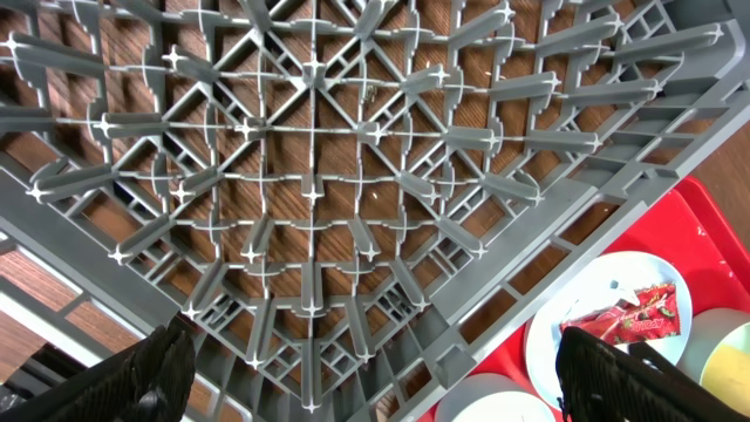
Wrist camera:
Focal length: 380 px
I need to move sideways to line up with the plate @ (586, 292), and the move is 20.7 cm right.
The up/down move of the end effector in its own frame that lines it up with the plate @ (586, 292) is 16.2 cm down.
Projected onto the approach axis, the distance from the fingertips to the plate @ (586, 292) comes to 22.8 cm.
